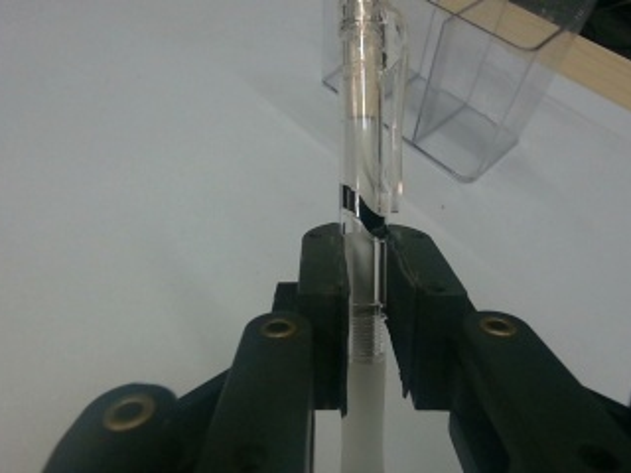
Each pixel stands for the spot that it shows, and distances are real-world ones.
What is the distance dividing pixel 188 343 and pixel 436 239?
13.4 centimetres

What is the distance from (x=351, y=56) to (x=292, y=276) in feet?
0.46

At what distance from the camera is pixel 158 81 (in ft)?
0.96

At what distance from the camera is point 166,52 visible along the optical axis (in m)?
0.31

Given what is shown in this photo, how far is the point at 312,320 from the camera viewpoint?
7.7cm

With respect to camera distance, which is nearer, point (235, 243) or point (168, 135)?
point (235, 243)

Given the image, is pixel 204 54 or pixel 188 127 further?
pixel 204 54

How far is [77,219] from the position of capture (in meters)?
0.23

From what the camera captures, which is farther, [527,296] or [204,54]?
[204,54]

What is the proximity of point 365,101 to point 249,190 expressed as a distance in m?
0.16

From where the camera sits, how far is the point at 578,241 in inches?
8.92

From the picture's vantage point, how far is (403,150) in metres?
0.26

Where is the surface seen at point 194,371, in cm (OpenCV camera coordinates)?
(-5.2, 5.9, 18.7)

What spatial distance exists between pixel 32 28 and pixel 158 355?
0.945 ft

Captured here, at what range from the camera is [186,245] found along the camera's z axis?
0.729 ft

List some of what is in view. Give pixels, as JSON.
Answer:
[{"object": "clear plastic ballpoint pen", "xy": [369, 129]}]

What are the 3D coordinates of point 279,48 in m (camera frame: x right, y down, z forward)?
(-0.027, -0.140, 0.317)

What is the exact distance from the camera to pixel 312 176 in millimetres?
249
